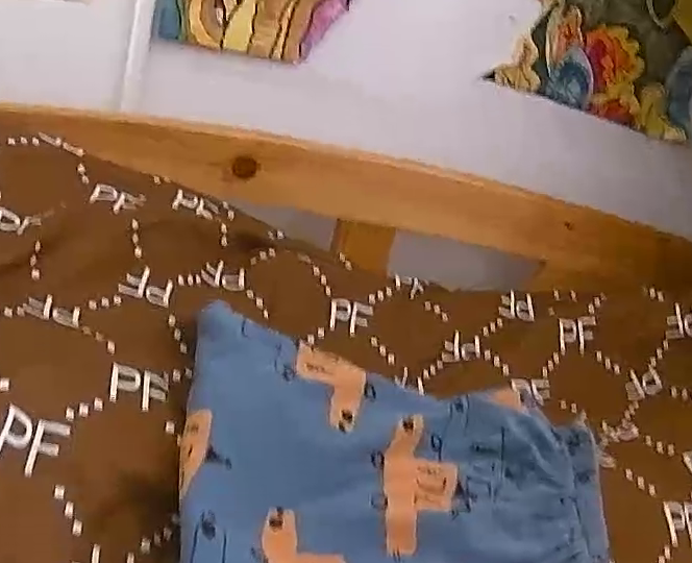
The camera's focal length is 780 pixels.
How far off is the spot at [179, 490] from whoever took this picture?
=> 0.370m.
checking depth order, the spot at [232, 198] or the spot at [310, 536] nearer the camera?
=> The spot at [310, 536].
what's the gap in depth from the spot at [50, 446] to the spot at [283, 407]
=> 0.060m.
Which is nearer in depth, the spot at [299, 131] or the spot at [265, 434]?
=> The spot at [265, 434].
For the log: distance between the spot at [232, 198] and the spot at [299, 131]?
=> 0.111m.
